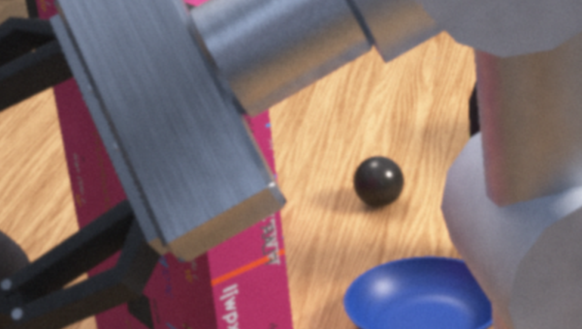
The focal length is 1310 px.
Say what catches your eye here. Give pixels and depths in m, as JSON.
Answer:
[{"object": "ball", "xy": [378, 182], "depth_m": 1.068}, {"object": "bowl", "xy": [420, 304], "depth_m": 0.946}]

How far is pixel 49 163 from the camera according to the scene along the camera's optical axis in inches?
48.69

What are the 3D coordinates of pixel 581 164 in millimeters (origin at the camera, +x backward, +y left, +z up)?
(-612, -134, 0)

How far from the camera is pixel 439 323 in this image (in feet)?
3.024

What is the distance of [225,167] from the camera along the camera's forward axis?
1.827ft

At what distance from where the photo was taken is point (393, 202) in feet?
3.605

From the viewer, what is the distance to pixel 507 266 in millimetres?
620

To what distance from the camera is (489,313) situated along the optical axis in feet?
2.994

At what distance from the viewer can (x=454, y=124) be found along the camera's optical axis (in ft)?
4.027

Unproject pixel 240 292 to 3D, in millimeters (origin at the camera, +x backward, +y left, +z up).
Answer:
(-779, 30, -76)

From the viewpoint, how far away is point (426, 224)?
1059mm
